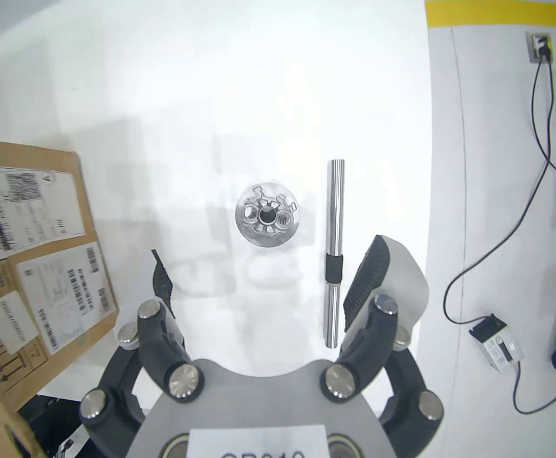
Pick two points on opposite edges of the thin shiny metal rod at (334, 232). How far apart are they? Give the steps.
Physical span: about 23.1 cm
Edge pixels: (331, 348), (336, 159)
Span in pixels = sqrt((336 - 331)^2 + (348 - 159)^2) = 189 px
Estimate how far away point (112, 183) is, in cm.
25.1
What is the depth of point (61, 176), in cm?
22.1
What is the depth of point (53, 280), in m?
0.200
